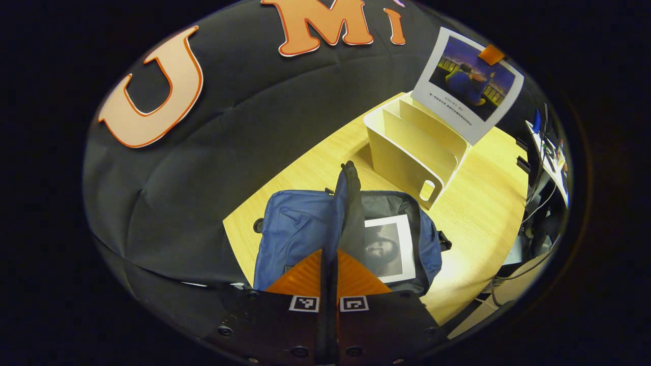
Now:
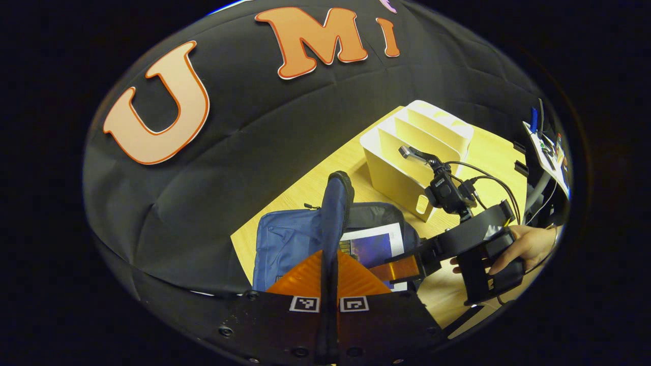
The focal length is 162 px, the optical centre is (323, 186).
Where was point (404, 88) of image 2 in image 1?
[408, 75]
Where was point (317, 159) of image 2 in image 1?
[316, 139]
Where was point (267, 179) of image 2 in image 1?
[262, 160]
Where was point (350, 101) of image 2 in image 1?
[353, 82]
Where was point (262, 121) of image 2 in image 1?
[259, 98]
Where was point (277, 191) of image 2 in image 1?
[272, 172]
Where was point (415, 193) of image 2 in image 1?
[420, 179]
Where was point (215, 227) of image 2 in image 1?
[206, 211]
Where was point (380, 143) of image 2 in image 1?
[384, 124]
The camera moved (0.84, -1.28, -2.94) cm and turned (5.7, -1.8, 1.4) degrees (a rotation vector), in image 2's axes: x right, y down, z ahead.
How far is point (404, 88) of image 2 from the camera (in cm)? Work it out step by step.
Match in image 1: (408, 75)
Lens distortion: too large to triangulate
Depth ≈ 65.7 cm
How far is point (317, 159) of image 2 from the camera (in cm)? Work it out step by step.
Match in image 1: (316, 139)
Lens distortion: too large to triangulate
Depth ≈ 63.3 cm
